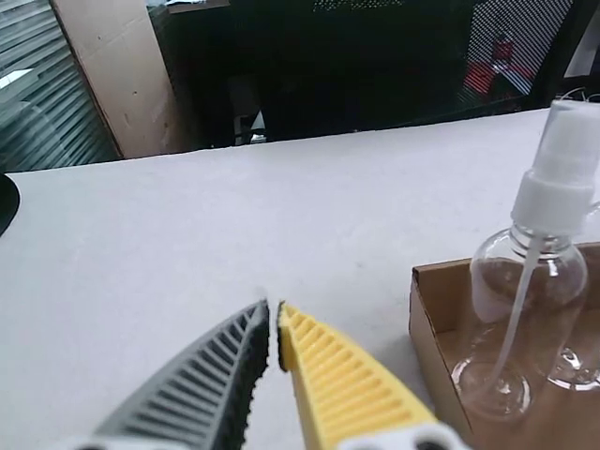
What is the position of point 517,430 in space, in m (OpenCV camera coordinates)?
(0.107, 0.102, 0.209)

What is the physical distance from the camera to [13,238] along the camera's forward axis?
39.3 cm

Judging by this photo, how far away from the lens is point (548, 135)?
0.440ft

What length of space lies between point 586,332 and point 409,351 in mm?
95

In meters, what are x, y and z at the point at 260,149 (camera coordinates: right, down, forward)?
(-0.045, -0.084, 0.467)

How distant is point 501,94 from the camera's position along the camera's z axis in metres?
0.608

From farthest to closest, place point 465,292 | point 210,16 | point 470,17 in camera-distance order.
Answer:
point 210,16
point 470,17
point 465,292

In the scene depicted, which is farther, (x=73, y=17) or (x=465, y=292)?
(x=73, y=17)

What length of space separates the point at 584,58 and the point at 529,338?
0.568 meters

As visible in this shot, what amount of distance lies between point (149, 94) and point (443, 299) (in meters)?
1.113

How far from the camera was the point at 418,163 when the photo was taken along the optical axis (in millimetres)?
399

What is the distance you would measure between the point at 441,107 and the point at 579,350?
468mm

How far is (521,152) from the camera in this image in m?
0.389

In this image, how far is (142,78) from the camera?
1.122m

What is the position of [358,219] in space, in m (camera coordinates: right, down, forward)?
(0.048, -0.005, 0.349)

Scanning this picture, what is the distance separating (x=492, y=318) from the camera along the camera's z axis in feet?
0.596

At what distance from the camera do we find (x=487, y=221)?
1.060ft

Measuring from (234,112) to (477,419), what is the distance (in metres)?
1.571

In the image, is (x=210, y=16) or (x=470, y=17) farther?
(x=210, y=16)

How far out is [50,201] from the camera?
438mm

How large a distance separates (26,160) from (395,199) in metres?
0.785

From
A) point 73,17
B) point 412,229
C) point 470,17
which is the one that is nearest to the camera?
point 412,229

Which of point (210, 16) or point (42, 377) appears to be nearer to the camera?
point (42, 377)
